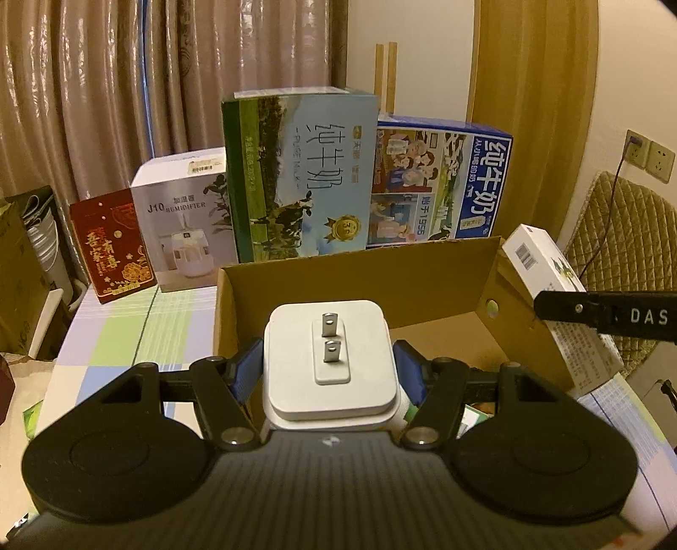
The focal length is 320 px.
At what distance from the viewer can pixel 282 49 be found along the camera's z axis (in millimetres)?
1065

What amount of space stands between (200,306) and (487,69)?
27.07 inches

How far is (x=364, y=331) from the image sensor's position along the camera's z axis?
0.140 meters

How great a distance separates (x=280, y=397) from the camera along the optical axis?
118 millimetres

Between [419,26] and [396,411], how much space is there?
85.0 centimetres

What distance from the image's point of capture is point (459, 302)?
0.409 m

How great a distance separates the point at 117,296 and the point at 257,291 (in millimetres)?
291

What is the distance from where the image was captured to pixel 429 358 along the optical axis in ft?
1.209

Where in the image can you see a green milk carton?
(300, 173)

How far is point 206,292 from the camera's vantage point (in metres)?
0.457

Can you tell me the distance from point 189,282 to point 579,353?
19.09 inches

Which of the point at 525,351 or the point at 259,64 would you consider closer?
the point at 525,351

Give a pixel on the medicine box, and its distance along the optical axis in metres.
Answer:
[546, 270], 0.176 metres

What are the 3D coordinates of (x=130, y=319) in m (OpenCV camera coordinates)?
(-0.297, 0.076, 0.397)

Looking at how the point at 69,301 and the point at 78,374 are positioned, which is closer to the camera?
the point at 78,374

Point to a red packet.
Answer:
(110, 250)

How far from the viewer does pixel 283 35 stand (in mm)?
1030

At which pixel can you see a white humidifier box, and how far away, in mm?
(185, 220), 396 mm

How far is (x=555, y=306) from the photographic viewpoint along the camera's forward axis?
16.1 cm

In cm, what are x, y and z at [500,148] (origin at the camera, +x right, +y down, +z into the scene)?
(30.9, -21.7, 48.4)

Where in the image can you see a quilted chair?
(622,236)

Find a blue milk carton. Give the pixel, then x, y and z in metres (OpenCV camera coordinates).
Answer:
[440, 186], at (0.190, -0.142, 0.512)
